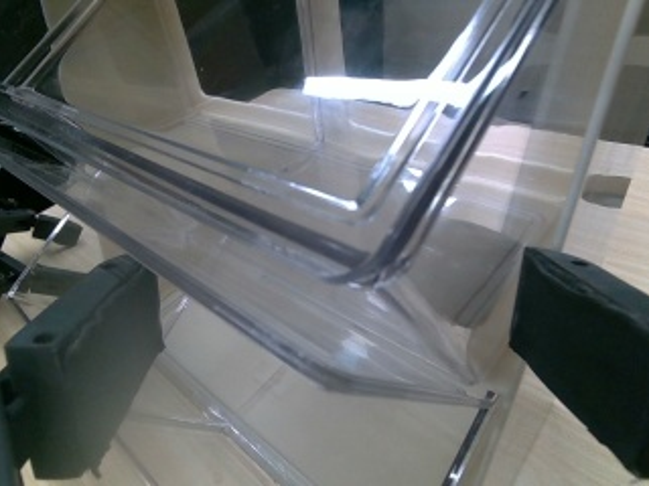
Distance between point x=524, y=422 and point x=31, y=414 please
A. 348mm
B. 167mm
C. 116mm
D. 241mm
D
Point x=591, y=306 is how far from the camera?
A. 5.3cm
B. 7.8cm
B
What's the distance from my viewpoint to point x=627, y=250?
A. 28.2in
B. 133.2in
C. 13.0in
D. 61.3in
C
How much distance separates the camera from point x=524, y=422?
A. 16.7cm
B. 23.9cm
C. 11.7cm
B
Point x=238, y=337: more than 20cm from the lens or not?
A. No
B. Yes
B
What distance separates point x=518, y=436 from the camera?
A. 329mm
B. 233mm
B
